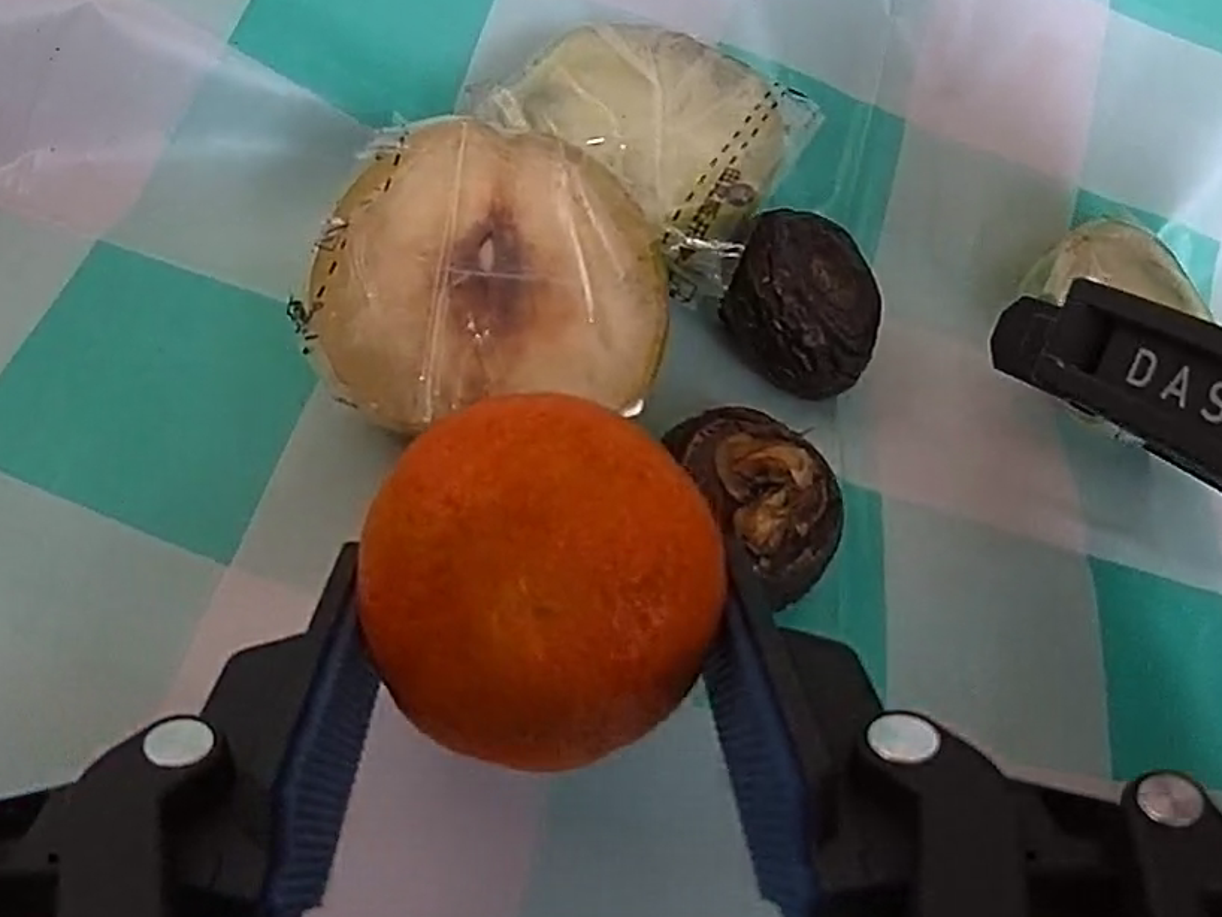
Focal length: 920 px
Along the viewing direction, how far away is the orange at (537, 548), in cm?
The orange at (537, 548) sits about 9.3 centimetres away.
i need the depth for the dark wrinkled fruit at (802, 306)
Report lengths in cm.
Roughly 18.1 centimetres.
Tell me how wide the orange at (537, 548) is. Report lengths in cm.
Roughly 3.9 centimetres.
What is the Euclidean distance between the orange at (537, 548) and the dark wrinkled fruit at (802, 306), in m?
I get 0.107 metres.
